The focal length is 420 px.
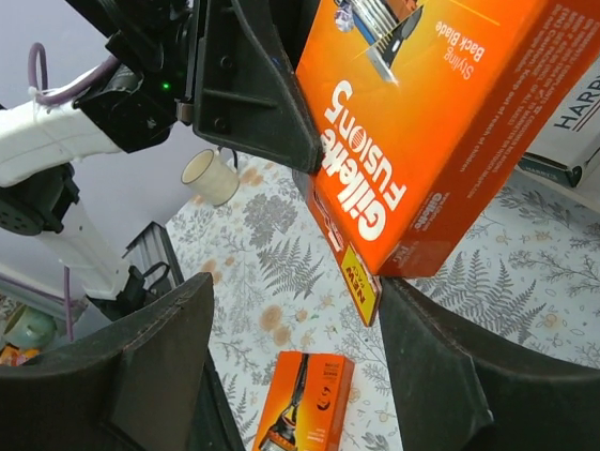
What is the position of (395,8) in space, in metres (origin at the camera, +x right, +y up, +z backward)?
(0.030, 0.068, -0.131)

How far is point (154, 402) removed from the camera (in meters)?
0.09

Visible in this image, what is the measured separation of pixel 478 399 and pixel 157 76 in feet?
0.97

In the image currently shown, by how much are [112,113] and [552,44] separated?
1.001 feet

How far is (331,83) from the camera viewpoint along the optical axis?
0.16 meters

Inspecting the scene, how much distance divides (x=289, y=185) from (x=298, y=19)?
55.8cm

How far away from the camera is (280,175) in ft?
2.68

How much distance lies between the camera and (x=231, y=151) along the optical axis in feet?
2.93

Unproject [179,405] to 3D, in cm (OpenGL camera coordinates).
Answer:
(-3.0, -4.5, -10.5)

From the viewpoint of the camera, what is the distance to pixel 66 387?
56mm

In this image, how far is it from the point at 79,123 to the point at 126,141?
42 mm

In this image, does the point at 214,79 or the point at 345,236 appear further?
the point at 214,79

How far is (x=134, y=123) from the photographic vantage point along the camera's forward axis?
1.062ft

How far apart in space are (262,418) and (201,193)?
489mm

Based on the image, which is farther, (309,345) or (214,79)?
(309,345)

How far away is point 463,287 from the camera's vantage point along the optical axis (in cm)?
47.2

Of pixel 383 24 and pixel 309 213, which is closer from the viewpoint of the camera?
pixel 383 24

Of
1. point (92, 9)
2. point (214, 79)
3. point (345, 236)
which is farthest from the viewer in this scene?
point (92, 9)

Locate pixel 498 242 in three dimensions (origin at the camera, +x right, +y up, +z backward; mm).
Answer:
(226, -19, -476)

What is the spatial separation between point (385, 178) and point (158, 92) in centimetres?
22.8

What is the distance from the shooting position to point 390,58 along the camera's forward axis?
13.2 cm

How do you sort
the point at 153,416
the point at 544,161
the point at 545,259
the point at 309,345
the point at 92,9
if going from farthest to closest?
the point at 309,345, the point at 545,259, the point at 544,161, the point at 92,9, the point at 153,416

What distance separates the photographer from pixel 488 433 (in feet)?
0.21
